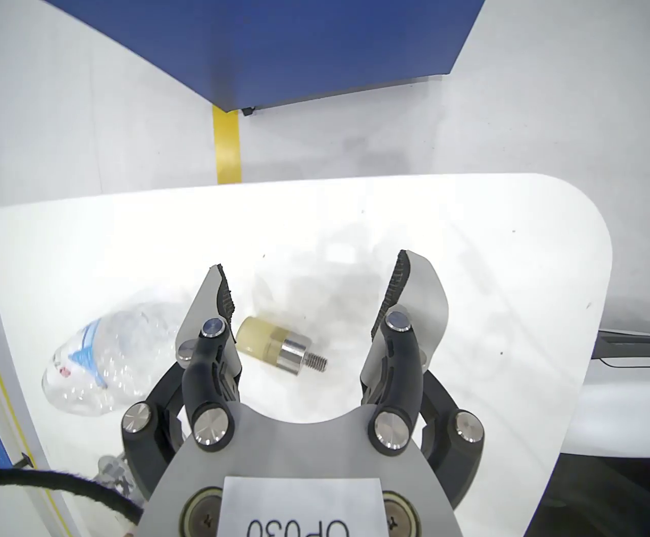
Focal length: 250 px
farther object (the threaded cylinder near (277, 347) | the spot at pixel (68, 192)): The spot at pixel (68, 192).
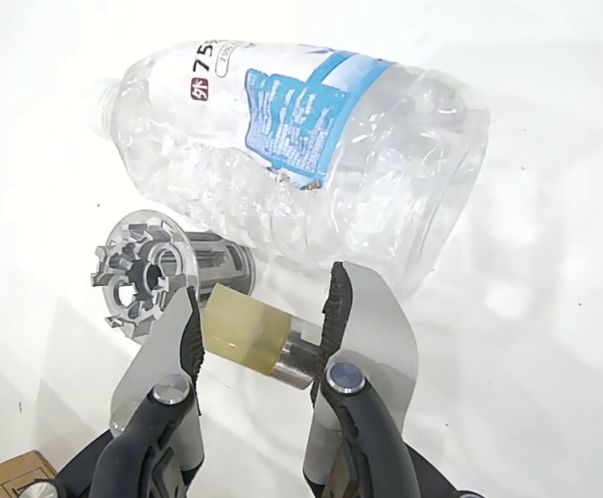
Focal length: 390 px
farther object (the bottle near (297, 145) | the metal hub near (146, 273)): The metal hub.
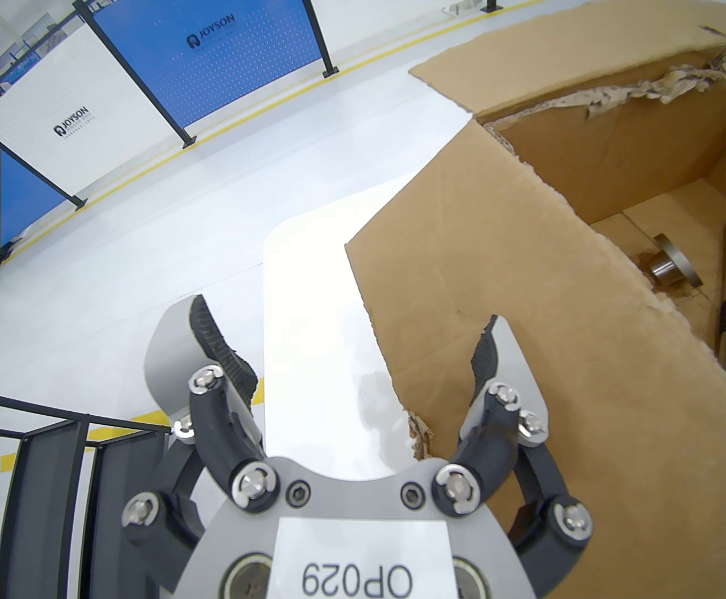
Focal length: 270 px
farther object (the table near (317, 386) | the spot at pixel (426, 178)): The table near (317, 386).
